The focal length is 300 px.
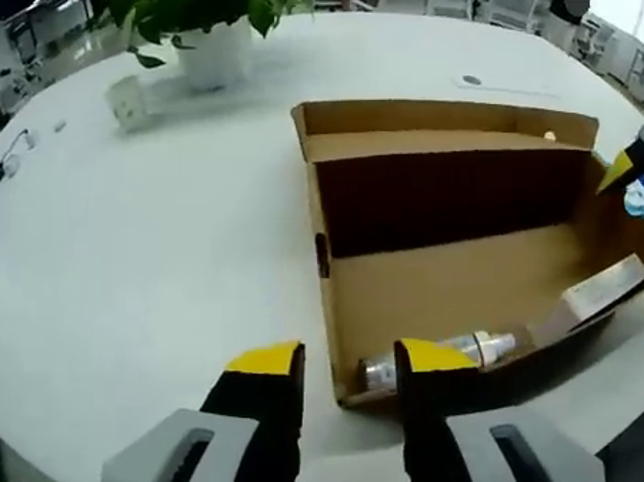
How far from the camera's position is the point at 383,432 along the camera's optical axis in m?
0.177

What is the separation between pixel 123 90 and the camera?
36.7 cm

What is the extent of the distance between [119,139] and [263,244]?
14.45 inches

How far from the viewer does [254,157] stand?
0.349 metres

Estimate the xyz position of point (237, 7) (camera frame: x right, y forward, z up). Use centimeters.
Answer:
(-13.4, 32.9, 33.2)

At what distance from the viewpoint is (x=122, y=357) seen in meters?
0.211

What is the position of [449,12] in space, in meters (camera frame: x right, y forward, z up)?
(1.081, 1.903, 1.998)

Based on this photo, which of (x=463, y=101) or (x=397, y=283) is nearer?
(x=397, y=283)

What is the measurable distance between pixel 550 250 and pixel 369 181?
207 mm

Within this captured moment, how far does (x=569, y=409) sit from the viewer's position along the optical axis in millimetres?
156

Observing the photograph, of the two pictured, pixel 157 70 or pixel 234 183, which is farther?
pixel 157 70

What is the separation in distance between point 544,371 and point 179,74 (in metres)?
0.782

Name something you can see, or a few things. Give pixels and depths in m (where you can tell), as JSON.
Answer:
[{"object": "small white cup", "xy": [127, 99], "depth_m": 0.374}, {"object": "long white carton", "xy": [599, 291], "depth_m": 0.150}, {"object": "cardboard shoe box", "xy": [456, 284], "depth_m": 0.235}, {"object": "white table", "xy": [142, 227], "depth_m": 0.294}, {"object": "small clear bottle", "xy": [467, 344]}]

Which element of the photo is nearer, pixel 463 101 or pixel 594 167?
pixel 594 167

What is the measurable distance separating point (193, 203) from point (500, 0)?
3582mm

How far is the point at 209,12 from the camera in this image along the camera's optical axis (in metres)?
0.317

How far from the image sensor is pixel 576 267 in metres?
0.228

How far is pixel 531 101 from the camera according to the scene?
42.6cm
